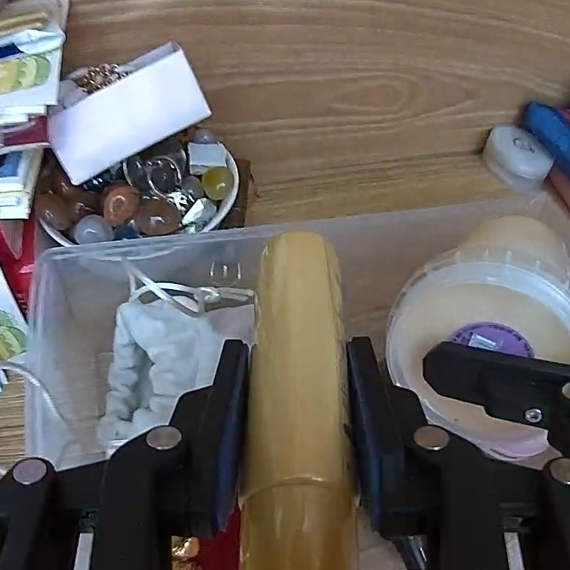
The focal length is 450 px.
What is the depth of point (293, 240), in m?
0.13
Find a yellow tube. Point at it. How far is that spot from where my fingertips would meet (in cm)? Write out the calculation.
Where the fingertips would meet: at (299, 361), depth ≈ 13.1 cm
Yellow tube: at (298, 541), depth ≈ 7.4 cm
Forward = object depth − fingertip depth = 7.4 − 13.1 = -5.7 cm
Right of the fingertips ≈ 0.0 cm
Down from the fingertips ≈ 2.3 cm
Straight-line distance = √(forward² + right² + down²) = √((-5.7)² + 0.0² + 2.3²) = 6.1 cm
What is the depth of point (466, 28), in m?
0.29
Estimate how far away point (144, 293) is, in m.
0.17
